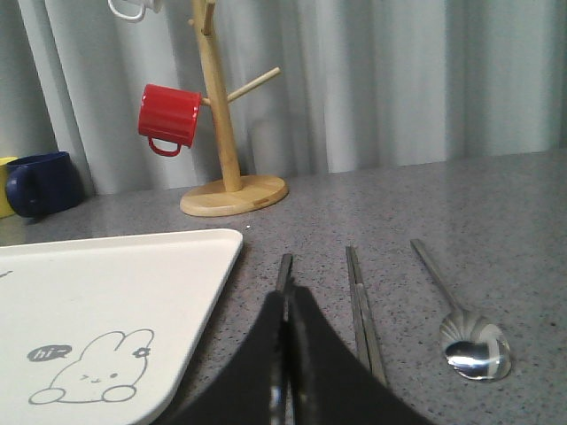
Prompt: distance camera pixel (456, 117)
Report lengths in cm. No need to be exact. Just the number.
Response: 64

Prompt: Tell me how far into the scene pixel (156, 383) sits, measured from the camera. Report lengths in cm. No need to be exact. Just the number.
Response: 27

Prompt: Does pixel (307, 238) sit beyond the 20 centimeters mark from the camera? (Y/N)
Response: Y

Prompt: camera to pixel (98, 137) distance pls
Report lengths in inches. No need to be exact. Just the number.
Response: 27

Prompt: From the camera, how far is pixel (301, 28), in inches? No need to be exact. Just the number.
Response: 25

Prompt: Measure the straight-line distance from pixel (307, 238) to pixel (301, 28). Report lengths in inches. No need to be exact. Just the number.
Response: 13

